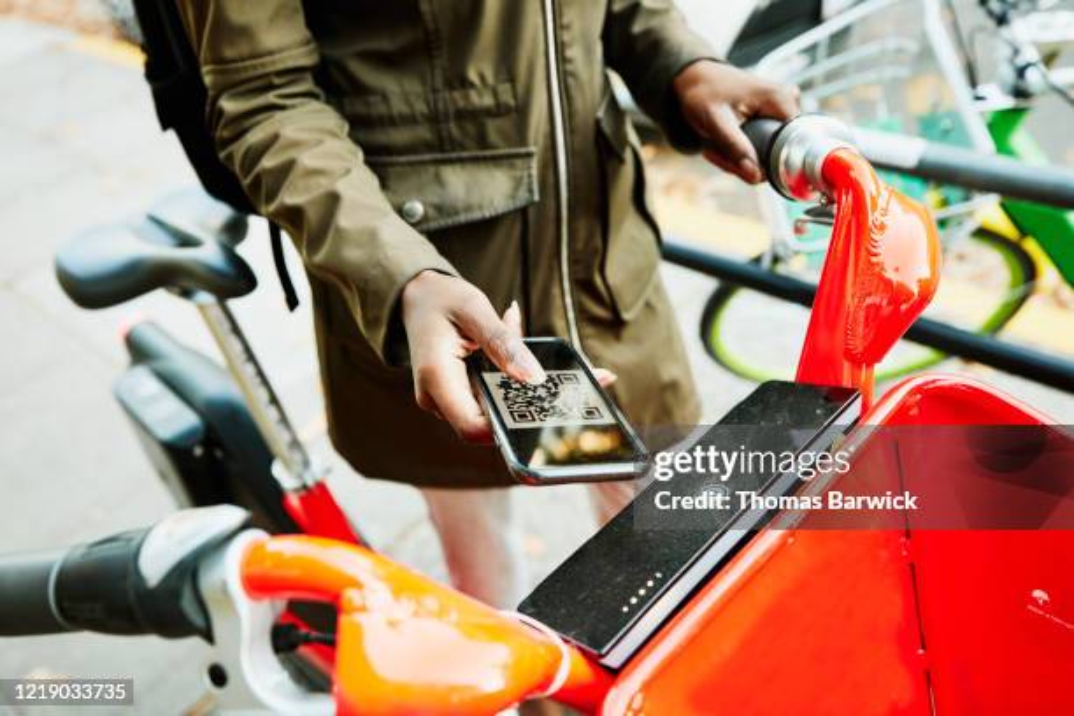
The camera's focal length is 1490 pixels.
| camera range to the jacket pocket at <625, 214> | 1.4 metres. |
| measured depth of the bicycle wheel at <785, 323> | 2.6 metres. |
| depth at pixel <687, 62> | 1.4 metres. |
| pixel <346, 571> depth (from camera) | 0.9 metres. |
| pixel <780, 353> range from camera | 2.6 metres. |
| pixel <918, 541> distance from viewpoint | 1.0 metres. |
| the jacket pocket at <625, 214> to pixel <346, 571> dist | 0.6 metres. |
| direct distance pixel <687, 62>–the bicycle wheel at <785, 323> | 1.3 metres. |
